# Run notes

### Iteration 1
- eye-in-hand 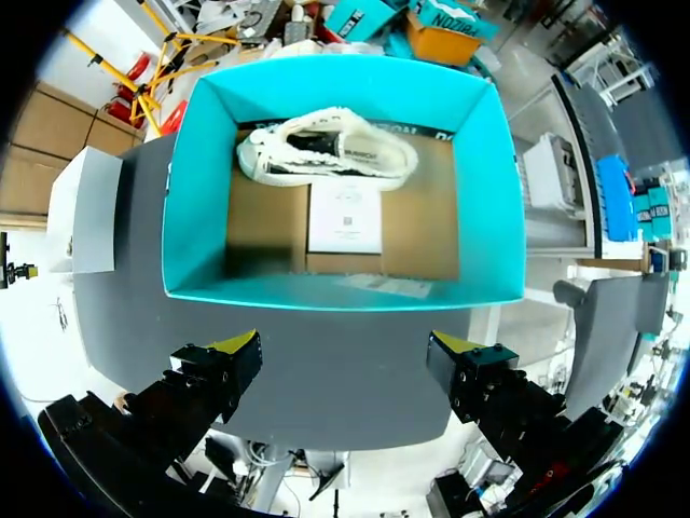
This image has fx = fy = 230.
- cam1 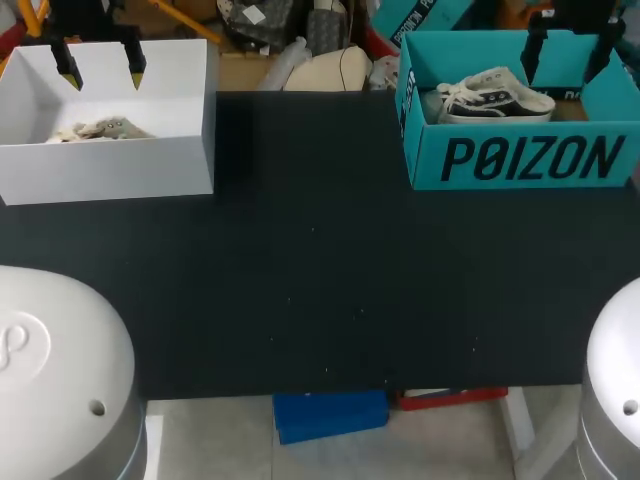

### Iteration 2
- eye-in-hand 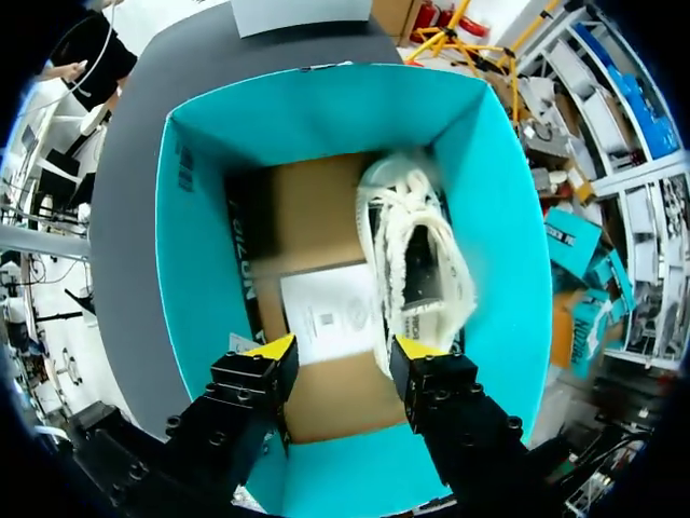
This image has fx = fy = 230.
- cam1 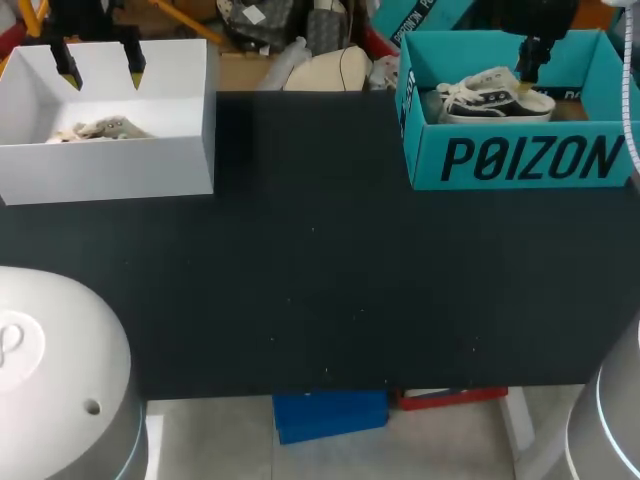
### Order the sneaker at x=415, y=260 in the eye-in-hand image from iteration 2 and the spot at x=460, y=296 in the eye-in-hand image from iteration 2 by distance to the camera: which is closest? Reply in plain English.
Going with the spot at x=460, y=296 in the eye-in-hand image from iteration 2.

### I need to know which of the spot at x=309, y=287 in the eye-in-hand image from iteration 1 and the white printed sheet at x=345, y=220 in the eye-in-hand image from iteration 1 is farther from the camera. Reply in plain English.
The white printed sheet at x=345, y=220 in the eye-in-hand image from iteration 1 is further away.

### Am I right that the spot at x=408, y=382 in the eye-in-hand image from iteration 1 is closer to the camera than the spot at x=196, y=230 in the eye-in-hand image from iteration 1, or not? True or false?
False.

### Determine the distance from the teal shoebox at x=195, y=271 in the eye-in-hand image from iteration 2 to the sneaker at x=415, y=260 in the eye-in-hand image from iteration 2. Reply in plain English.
Estimated: 19.0 centimetres.

